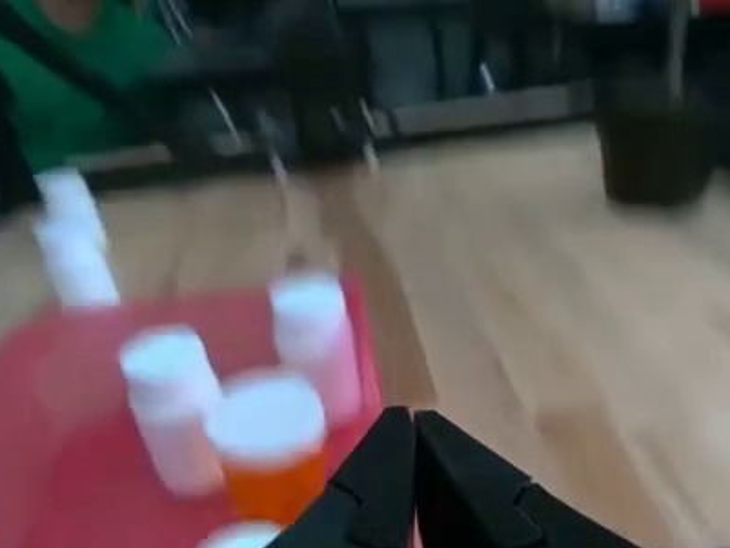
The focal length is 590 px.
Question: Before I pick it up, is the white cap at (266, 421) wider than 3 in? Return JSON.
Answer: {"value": false}

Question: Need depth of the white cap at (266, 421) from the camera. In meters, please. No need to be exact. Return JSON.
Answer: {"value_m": 0.22}

